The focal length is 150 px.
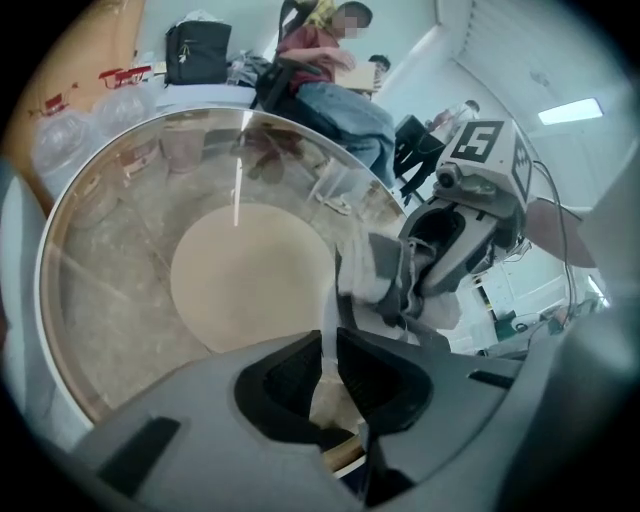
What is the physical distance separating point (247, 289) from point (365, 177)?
0.466 meters

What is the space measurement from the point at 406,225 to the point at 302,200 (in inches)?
17.30

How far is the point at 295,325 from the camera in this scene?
363 mm

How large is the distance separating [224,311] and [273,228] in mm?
280

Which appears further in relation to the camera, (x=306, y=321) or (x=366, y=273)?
(x=306, y=321)

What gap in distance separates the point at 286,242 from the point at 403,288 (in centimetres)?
40.3

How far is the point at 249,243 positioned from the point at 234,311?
18.9cm

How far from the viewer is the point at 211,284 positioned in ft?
1.010

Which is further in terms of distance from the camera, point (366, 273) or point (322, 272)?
point (322, 272)

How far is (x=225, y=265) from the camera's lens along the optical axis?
34.4cm

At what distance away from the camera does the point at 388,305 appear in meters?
0.118

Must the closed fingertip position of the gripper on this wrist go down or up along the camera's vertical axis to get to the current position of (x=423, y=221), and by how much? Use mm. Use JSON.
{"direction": "up", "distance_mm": 96}

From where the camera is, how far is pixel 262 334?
0.316 metres

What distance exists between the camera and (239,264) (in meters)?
0.364

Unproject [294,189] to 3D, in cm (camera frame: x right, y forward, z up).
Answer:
(-11.4, 53.1, 24.5)

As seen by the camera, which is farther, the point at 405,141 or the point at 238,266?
the point at 405,141

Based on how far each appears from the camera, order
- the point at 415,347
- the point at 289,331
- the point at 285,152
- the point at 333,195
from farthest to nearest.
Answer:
the point at 333,195
the point at 285,152
the point at 289,331
the point at 415,347

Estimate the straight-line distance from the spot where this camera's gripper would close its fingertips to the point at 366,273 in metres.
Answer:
0.046

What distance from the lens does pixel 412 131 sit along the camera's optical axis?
188.1 cm

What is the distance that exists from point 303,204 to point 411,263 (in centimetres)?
49.9

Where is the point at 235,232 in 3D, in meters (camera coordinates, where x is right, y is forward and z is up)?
(-0.257, 0.394, 0.065)

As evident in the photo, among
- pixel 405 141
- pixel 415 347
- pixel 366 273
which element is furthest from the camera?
pixel 405 141

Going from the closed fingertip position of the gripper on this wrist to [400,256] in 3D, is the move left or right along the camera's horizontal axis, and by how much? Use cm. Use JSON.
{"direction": "right", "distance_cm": 5.5}

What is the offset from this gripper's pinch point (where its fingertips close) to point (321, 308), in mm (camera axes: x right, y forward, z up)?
(-19, 307, -99)

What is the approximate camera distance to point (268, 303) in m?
0.358

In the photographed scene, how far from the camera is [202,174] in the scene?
0.626 meters

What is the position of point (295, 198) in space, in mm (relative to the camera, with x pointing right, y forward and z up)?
(-112, 544, 214)
